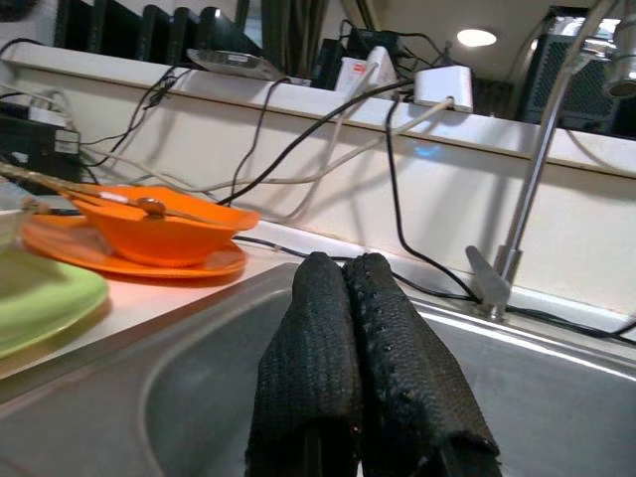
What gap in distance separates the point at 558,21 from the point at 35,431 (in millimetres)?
801

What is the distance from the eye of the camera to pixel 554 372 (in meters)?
0.438

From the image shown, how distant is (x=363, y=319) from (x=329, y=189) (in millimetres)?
539

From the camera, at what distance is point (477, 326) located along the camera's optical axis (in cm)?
46.5

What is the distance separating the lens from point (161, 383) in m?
0.236

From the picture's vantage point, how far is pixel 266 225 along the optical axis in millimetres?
629

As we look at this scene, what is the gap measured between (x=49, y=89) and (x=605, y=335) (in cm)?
97.9

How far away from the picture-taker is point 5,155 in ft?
2.003

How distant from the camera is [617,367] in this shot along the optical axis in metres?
0.427

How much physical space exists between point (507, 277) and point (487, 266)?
4.0 centimetres

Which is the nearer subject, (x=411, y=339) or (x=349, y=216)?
(x=411, y=339)

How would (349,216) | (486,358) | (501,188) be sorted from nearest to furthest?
1. (486,358)
2. (501,188)
3. (349,216)

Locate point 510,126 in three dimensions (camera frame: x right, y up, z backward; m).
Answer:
(0.236, 0.134, -0.496)

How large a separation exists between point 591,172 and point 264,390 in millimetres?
559

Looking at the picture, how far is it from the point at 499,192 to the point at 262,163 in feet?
1.124

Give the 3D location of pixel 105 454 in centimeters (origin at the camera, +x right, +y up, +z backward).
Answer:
(-8.6, -8.9, -16.2)

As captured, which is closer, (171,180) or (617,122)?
(617,122)

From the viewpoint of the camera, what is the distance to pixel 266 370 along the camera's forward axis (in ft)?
0.208

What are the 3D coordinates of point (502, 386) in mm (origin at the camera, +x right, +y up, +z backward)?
(207, -170, -453)

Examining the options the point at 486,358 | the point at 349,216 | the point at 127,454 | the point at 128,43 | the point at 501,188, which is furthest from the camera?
the point at 128,43

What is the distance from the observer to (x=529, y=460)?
44.5 centimetres

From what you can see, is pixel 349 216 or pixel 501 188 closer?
pixel 501 188

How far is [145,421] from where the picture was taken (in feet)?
0.627
